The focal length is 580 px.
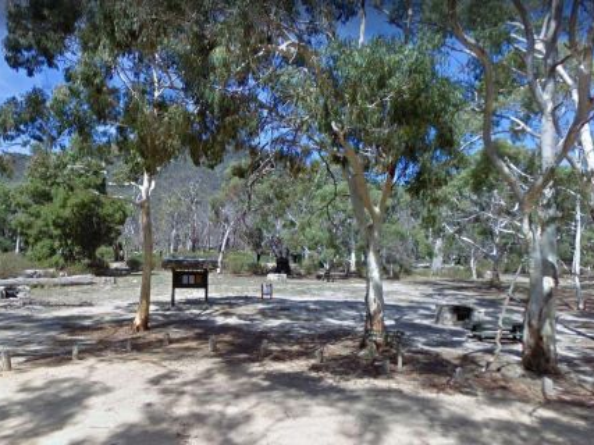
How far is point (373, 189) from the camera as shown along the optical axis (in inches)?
1214

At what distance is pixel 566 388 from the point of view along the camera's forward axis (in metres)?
8.98

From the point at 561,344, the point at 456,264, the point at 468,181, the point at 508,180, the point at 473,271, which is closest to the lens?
the point at 508,180

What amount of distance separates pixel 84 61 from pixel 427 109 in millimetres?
6328

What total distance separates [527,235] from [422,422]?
15.3 ft

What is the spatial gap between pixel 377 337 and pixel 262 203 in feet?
95.1

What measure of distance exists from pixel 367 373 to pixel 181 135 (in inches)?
200

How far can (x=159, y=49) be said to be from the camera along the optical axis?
10.2 meters

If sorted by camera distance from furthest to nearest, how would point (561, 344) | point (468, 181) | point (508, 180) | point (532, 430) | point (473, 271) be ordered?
point (473, 271)
point (468, 181)
point (561, 344)
point (508, 180)
point (532, 430)

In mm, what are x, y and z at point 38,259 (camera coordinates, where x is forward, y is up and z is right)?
(32225, -2041, -14335)

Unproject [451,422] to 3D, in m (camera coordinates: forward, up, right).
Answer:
(6.66, -2.27, 1.76)

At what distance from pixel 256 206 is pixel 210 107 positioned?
29913mm

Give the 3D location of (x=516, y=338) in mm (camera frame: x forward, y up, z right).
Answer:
(12924, -2563, 4850)

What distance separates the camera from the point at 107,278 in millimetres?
29188

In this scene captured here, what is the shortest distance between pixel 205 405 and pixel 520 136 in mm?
16991

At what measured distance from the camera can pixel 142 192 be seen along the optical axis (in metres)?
13.2

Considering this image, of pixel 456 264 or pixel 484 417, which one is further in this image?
pixel 456 264

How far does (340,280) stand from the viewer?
37.5 m

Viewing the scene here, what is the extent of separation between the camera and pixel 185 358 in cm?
1013

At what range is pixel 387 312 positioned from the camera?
1924 centimetres

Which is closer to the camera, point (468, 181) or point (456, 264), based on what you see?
point (468, 181)

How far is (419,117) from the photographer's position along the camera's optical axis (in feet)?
30.2
